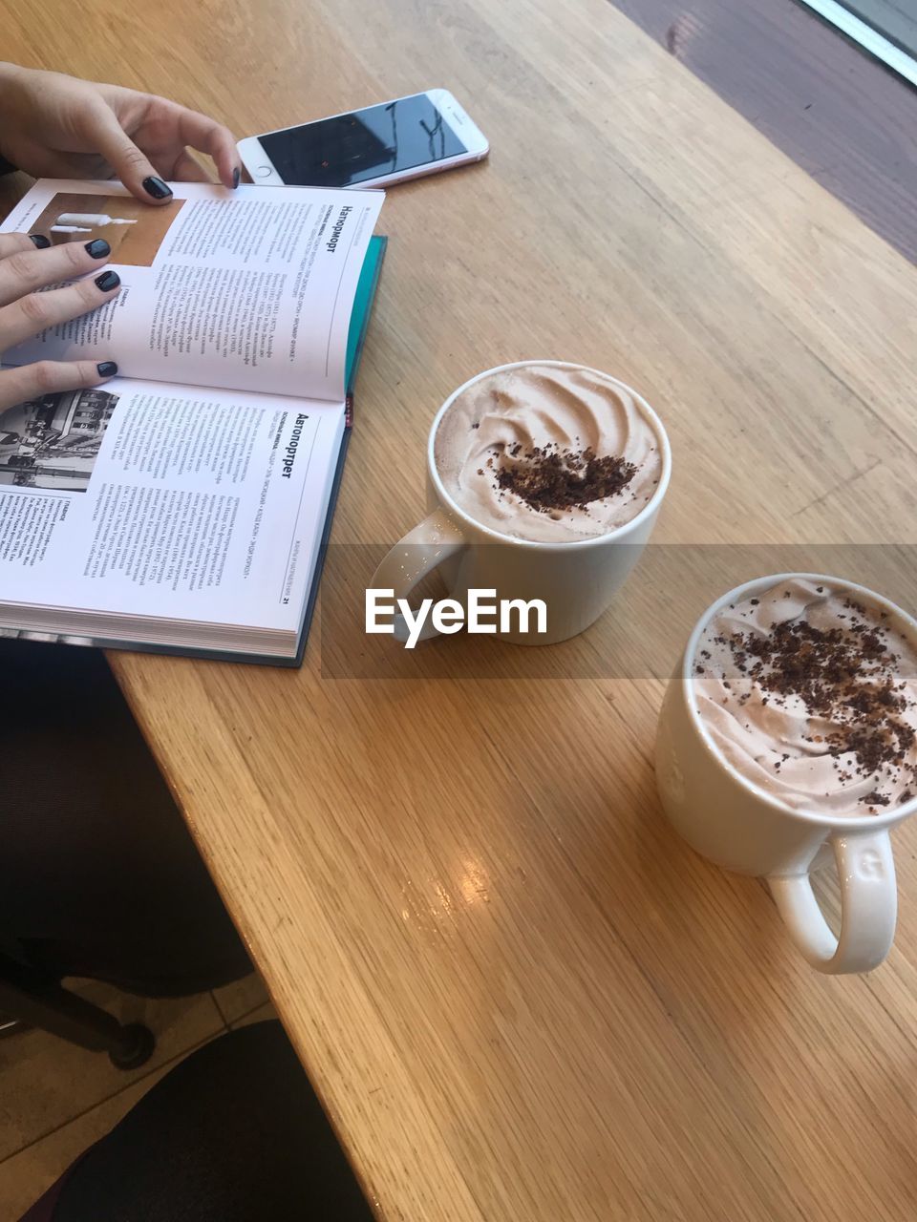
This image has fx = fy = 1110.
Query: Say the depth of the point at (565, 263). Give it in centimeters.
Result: About 59.9 centimeters.
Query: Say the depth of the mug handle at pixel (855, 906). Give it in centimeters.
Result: About 35.5 centimeters.
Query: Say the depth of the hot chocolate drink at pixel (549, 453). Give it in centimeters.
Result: About 44.6 centimeters.
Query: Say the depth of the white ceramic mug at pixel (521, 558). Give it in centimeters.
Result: About 41.9 centimeters.
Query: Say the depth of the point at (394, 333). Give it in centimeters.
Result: About 57.8 centimeters.
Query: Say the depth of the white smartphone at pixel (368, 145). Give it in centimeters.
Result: About 64.2 centimeters.
